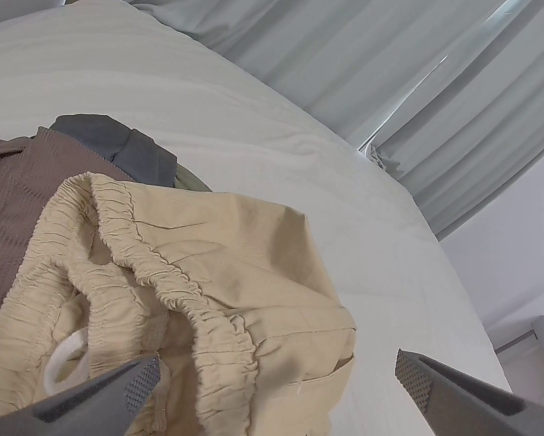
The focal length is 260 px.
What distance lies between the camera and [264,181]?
0.469m

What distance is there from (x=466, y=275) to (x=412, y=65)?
1718 mm

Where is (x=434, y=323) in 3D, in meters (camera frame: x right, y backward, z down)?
(0.416, -0.557, 0.266)

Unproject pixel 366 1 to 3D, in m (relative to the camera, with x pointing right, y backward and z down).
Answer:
(0.384, -0.833, -0.894)

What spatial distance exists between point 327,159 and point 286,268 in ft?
2.195

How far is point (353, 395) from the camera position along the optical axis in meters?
0.277

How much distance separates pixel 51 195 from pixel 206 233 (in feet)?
0.418

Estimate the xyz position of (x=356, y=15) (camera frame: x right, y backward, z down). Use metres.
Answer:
(0.351, -0.879, -0.849)

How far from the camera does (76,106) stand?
0.912 ft

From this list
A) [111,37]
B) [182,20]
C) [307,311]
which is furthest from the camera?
[182,20]

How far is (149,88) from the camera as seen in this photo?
0.427 m

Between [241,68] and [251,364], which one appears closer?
[251,364]

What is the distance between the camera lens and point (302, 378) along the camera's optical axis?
0.382ft

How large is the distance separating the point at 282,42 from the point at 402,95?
667mm

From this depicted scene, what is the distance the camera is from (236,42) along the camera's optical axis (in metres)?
0.947

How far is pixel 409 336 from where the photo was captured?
448 millimetres

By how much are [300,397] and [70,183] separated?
0.192m

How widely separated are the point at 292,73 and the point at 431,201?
1379 millimetres

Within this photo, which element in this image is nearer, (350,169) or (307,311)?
(307,311)

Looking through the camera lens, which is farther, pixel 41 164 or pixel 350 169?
pixel 350 169

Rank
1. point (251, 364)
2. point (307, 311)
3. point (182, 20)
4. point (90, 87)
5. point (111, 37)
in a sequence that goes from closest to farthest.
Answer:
1. point (251, 364)
2. point (307, 311)
3. point (90, 87)
4. point (111, 37)
5. point (182, 20)

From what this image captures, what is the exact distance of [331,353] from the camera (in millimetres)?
143

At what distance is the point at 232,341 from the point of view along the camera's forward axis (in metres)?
0.101
